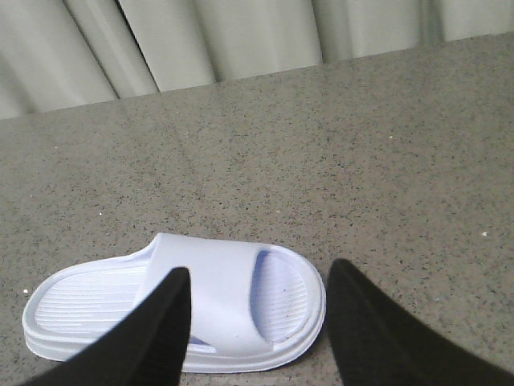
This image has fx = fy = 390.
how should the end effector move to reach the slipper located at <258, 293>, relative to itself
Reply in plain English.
The slipper located at <258, 293> is 0.00 meters to the left, 0.10 meters down and 0.14 meters forward.
